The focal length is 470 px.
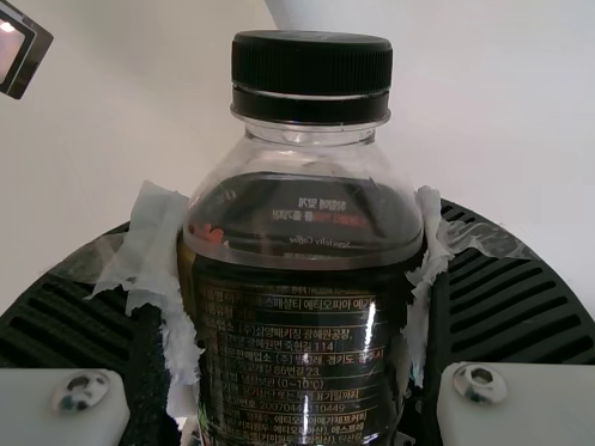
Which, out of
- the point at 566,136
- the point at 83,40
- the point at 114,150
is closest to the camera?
the point at 83,40

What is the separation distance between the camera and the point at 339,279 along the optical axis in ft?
0.316

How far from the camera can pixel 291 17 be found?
632mm

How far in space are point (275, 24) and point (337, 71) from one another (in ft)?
2.015

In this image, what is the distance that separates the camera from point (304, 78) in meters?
0.097

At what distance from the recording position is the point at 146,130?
1.529ft

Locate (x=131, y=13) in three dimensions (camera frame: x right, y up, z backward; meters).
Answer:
(-0.136, 0.171, -0.380)

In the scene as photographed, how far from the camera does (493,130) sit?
2.237ft

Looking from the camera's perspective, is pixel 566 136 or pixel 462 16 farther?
pixel 566 136

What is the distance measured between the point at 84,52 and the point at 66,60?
0.017 metres

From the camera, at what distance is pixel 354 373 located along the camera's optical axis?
10.4 centimetres

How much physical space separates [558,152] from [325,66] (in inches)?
26.89

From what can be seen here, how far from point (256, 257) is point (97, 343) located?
0.033 metres

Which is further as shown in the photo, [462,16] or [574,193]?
[574,193]

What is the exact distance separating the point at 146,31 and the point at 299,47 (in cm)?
36.0

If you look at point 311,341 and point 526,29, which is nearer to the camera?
point 311,341

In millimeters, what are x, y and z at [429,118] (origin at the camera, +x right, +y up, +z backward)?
(208, 165, -719)

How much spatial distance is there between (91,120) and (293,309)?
0.356 metres

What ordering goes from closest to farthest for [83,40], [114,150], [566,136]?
[83,40]
[114,150]
[566,136]

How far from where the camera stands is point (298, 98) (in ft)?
0.323

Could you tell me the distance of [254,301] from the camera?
9.9cm

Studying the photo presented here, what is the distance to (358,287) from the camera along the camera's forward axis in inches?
3.83

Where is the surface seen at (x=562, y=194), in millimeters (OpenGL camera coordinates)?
(439, 47, -742)
